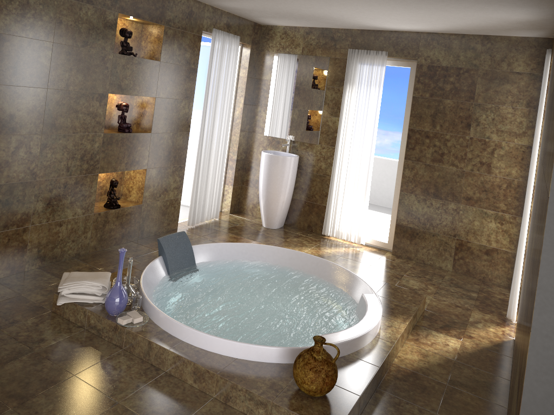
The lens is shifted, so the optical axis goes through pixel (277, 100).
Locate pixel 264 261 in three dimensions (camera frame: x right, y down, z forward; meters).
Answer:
(-0.12, 1.47, 4.24)

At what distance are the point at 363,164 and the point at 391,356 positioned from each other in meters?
2.62

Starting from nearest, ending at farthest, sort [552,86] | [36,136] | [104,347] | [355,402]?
1. [355,402]
2. [552,86]
3. [104,347]
4. [36,136]

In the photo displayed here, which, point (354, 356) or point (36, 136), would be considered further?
point (36, 136)

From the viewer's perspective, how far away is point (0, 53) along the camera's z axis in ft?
10.7

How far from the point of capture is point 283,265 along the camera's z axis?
422 cm

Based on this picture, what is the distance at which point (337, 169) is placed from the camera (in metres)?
5.55

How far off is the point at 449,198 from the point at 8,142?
414 centimetres

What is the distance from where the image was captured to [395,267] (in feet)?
15.7

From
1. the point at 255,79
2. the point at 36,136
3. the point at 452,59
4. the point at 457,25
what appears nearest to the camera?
the point at 36,136

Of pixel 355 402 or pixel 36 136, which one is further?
pixel 36 136

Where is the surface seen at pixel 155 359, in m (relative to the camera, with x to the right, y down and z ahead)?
(-0.69, 1.46, 2.63)

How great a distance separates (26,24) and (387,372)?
338cm

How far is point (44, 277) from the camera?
3553 millimetres

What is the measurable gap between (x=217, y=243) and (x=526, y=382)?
3.25 m

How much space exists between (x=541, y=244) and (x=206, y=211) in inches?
183

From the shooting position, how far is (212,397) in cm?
242

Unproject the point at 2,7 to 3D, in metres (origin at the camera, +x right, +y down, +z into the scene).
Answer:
(-1.90, -0.64, 3.23)

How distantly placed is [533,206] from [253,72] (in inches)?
148

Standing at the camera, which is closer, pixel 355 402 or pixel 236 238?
pixel 355 402

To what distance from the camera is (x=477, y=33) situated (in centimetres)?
482

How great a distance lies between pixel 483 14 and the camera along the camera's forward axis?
395 cm

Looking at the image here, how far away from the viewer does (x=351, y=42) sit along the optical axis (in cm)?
556
